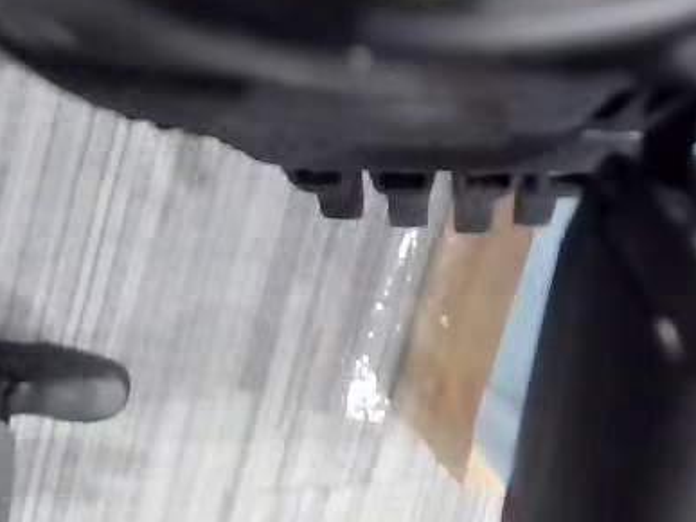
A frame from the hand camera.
Range to the spot at pixel [317, 276] in centimetres? Tell me briefly. 70 centimetres or so.
Range to the spot at pixel [164, 436] in centimetres? Tell me briefly. 70 centimetres or so.
Range to the spot at pixel [171, 283] in centimetres? Tell me briefly. 65 centimetres or so.
Range to the spot at pixel [285, 512] in centimetres? Tell me briefly. 80 centimetres or so.
Range to the spot at pixel [258, 463] in centimetres? Tell me briefly. 76 centimetres or so.
Range to the spot at pixel [256, 206] in centimetres? Tell me briefly. 65 centimetres or so.
What's the range from the camera to the spot at pixel [283, 206] in centimetres? Tell me briefly. 66 centimetres, roughly.
